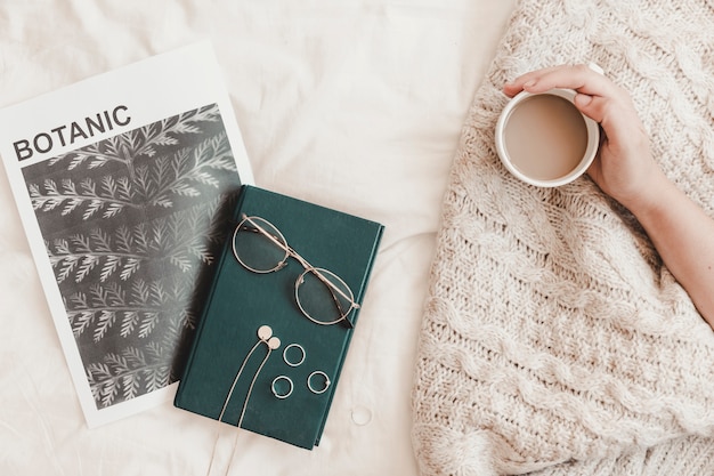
what is distance of the green hardcover book at x=280, y=317 to the camera
A rough figure will do.
Roughly 82 cm from the viewpoint.
Tell me the distance from the viewpoint to the black and white print at x=137, y=243. A rough figure will do.
It's 85 cm away.
For this image, determine the depth of the eyeglasses at x=308, y=284. A rough figure will do.
Roughly 82 cm.
does the camera sit more than 100 cm from the spot at x=683, y=74
no
What's the distance to the white ceramic mug at x=546, y=138 from the camera position? A rough figure will do.
Somewhere near 78 cm.
Please determine how far apart the white ceramic mug at x=546, y=138 and the green hardcover book at x=280, y=317 are. A rough figure will do.
28 cm or so.
